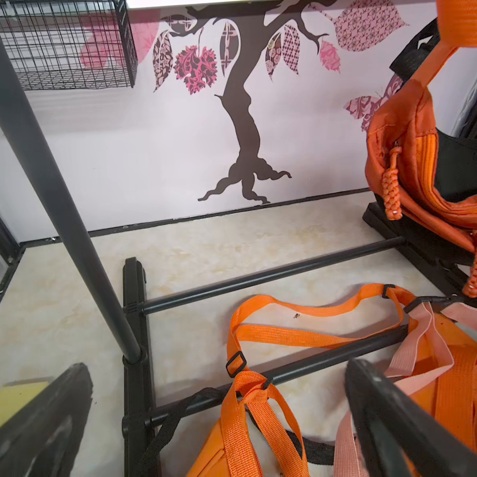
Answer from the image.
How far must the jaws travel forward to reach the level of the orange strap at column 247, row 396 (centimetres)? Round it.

Roughly 14 cm.

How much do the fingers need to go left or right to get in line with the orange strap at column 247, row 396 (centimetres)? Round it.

Right 4 cm.

